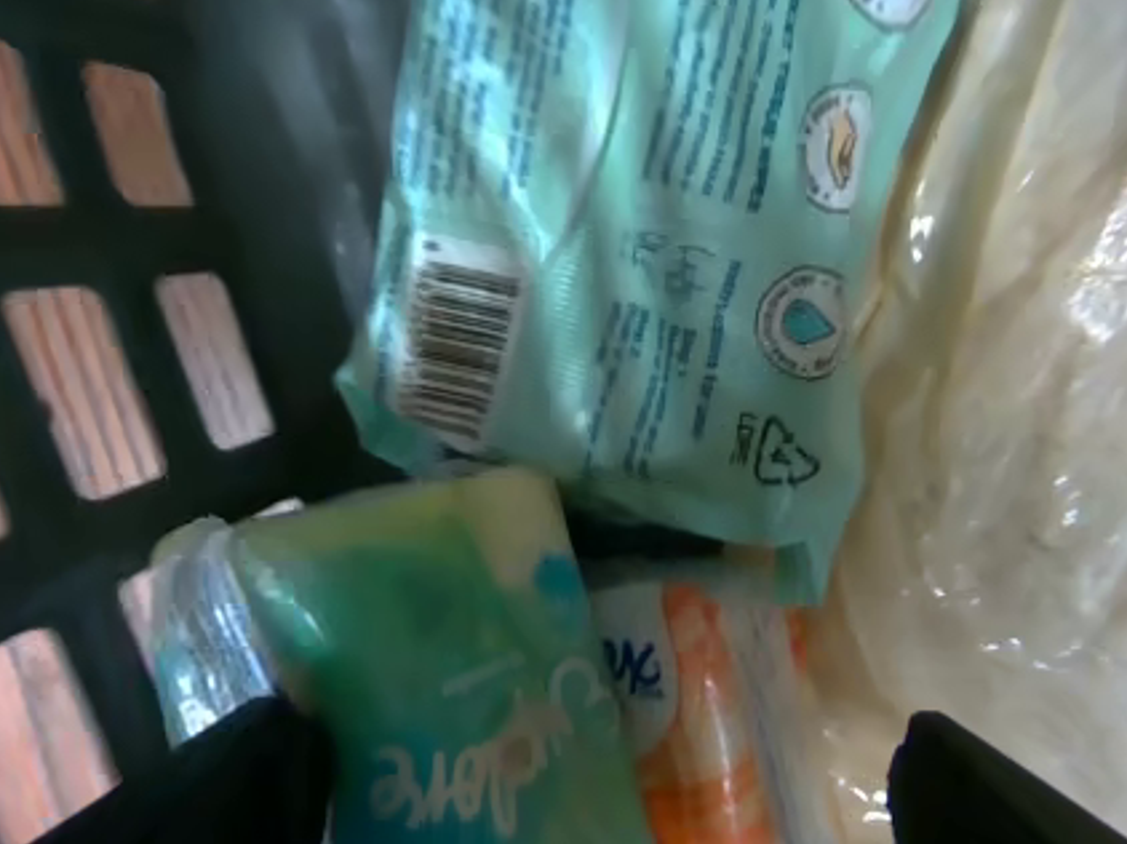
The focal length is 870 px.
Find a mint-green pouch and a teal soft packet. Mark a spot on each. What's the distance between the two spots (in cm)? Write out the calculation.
Mint-green pouch: at (647, 231), depth ~ 10.8 cm
Teal soft packet: at (460, 685), depth ~ 9.7 cm
Offset in the image plane ~ 5.8 cm
Depth offset = 10.8 - 9.7 = 1.1 cm
Distance = sqrt(offset in the image plane**2 + depth offset**2) = sqrt(5.8**2 + 1.1**2) = 5.9 cm
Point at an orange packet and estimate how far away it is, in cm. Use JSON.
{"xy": [711, 738], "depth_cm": 11.8}
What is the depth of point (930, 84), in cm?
10.8
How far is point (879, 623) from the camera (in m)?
0.127
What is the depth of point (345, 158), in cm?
13.9
